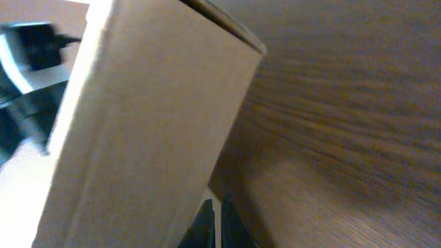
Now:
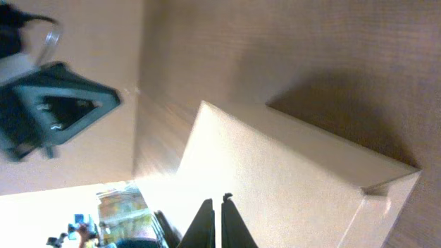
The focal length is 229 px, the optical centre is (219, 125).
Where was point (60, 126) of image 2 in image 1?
moved
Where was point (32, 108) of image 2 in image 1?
moved
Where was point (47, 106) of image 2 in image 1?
moved
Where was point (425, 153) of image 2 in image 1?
[290, 228]
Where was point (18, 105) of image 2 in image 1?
moved
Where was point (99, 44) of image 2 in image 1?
hidden
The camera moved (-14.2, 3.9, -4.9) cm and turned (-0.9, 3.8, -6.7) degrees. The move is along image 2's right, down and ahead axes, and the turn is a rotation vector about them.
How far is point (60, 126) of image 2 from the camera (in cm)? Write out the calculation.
In image 1: it moved, so can't triangulate
Depth by eye ≈ 22.3 cm
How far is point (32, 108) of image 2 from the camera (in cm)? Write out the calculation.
In image 1: it moved, so can't triangulate
Depth by eye ≈ 20.8 cm
